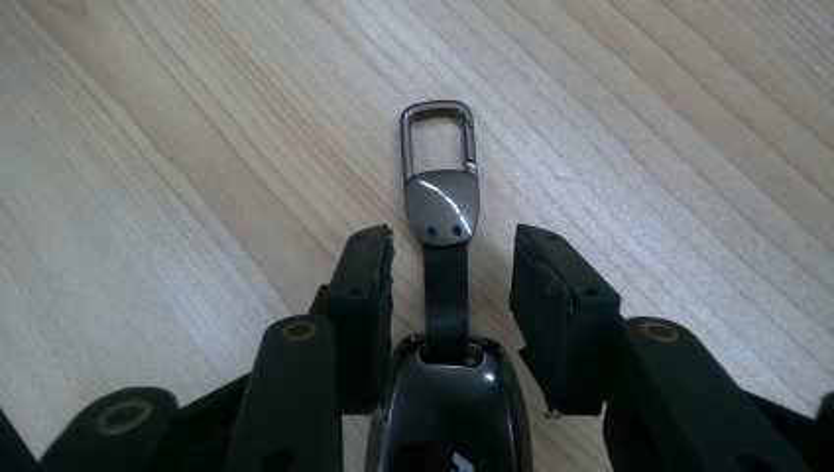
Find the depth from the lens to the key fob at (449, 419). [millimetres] 101mm.
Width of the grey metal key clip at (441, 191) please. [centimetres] I'd say 2.1cm.
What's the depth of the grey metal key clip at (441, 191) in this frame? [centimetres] Roughly 11.7cm.
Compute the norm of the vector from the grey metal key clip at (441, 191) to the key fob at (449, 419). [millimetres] About 58mm apart.
